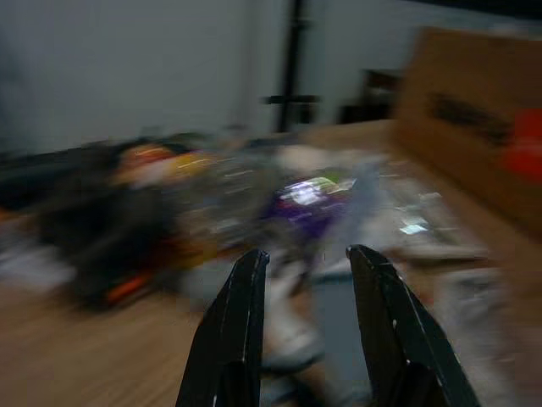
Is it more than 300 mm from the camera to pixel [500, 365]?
no
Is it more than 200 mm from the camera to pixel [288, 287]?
yes
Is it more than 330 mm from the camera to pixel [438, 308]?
no
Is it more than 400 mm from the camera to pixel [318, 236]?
no
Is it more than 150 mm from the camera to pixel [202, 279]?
yes
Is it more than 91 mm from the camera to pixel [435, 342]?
no
